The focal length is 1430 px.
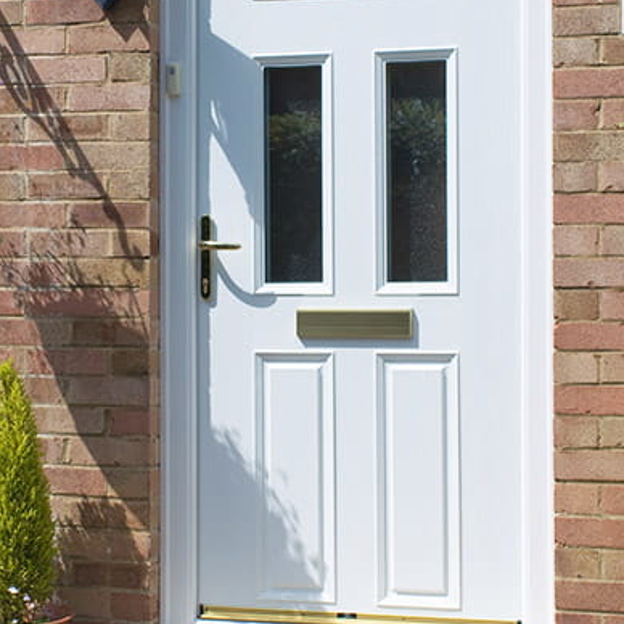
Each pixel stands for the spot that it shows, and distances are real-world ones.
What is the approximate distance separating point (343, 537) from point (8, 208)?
1577mm

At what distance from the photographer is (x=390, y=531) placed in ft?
15.3

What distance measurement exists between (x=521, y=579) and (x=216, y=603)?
40.7 inches

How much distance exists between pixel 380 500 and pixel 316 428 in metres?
0.32

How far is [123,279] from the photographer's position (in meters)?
4.75

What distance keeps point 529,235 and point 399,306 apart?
1.58ft

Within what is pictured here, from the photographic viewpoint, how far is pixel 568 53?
4.37 m

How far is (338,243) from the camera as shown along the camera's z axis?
4690mm

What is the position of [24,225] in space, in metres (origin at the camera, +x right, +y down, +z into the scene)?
(-0.96, -0.29, 4.86)

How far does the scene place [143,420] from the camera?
473 cm

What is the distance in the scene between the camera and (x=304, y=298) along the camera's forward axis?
4724 millimetres

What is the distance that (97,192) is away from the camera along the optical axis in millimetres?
4778

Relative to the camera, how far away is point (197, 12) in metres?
4.81

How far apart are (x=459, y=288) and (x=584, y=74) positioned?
0.78 m

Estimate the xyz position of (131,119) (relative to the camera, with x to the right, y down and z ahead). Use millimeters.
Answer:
(-594, -632, 4734)

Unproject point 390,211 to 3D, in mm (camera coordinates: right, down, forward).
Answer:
(255, -329, 4677)

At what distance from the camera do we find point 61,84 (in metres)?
4.82

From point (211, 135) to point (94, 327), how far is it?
2.45 feet
